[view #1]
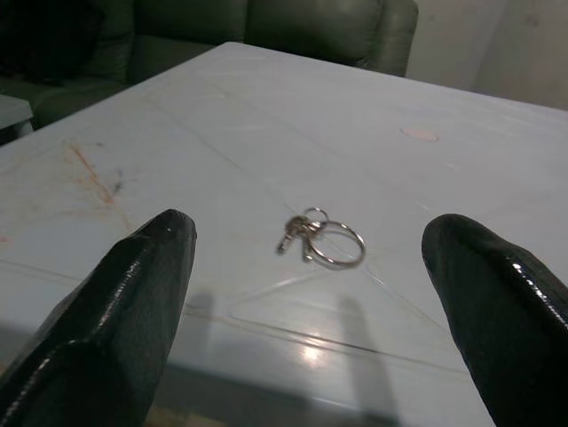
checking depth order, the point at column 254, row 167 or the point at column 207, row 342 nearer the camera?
The point at column 207, row 342.

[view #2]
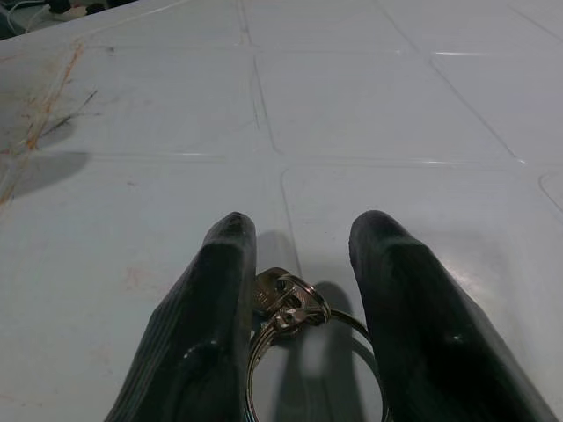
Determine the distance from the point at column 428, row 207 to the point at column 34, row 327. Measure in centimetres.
13.5 cm.

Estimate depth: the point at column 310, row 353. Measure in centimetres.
10.5 cm.

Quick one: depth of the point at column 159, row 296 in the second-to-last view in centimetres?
7.4 cm.

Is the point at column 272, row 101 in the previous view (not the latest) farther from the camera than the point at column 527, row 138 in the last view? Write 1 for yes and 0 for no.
1

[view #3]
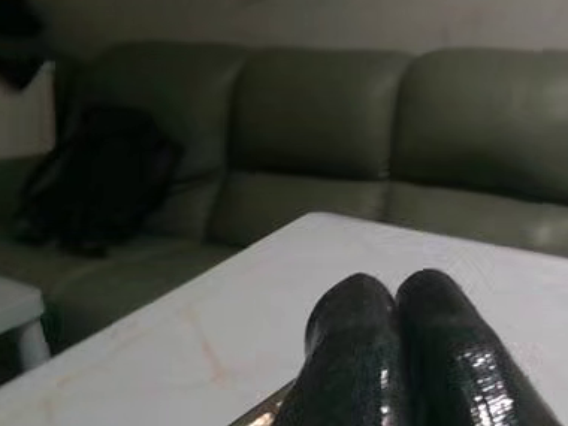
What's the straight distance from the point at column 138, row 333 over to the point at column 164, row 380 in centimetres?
7.3 cm.

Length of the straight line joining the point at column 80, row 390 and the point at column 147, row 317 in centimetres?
10.7 cm.

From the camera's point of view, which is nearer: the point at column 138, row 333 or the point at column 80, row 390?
The point at column 80, row 390.

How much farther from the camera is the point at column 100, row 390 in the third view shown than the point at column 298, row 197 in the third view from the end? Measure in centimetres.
11.3 cm.

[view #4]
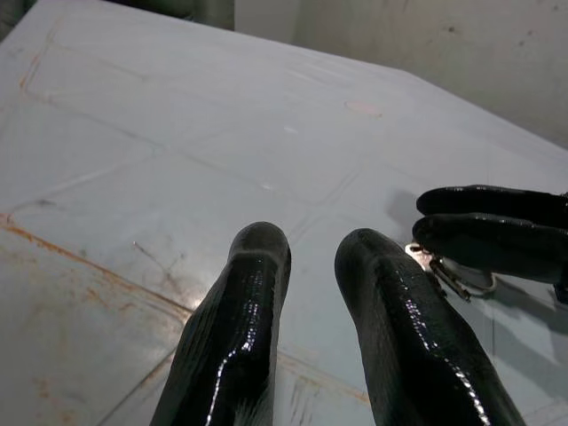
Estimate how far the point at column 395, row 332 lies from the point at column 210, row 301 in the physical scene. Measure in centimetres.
3.4 cm.

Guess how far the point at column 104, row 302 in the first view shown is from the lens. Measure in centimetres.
6.0 cm.

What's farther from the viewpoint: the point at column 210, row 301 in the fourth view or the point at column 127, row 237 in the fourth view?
The point at column 127, row 237 in the fourth view.

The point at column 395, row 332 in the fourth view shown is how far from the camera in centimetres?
6.2 cm.

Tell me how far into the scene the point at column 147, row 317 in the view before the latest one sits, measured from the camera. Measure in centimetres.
49.8 cm.

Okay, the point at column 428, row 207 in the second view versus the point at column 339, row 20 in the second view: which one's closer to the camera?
The point at column 428, row 207 in the second view.

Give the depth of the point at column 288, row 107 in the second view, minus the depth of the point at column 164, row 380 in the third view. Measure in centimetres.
-23.0 cm.

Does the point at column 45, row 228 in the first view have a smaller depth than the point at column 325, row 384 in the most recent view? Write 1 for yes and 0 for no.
0

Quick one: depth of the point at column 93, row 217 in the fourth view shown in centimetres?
17.3 cm.

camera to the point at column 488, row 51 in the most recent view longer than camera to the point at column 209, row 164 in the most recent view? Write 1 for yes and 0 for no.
1

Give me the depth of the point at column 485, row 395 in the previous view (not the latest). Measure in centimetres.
6.2 cm.

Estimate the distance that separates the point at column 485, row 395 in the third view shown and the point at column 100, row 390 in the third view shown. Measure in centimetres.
37.5 cm.

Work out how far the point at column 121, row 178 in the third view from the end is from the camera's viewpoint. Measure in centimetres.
14.1 cm.

